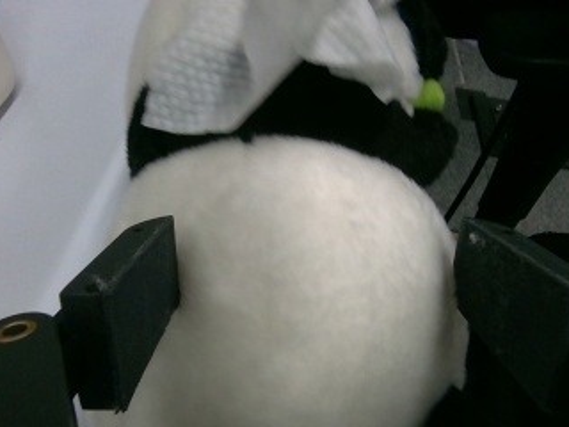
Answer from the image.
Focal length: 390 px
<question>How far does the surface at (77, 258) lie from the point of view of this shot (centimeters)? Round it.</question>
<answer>21</answer>
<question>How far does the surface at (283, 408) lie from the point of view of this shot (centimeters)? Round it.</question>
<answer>8</answer>
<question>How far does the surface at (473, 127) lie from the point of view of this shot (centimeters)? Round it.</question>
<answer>133</answer>
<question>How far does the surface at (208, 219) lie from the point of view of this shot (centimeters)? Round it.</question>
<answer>12</answer>
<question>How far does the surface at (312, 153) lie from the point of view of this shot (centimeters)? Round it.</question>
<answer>12</answer>
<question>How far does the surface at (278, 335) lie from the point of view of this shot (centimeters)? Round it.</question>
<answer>8</answer>
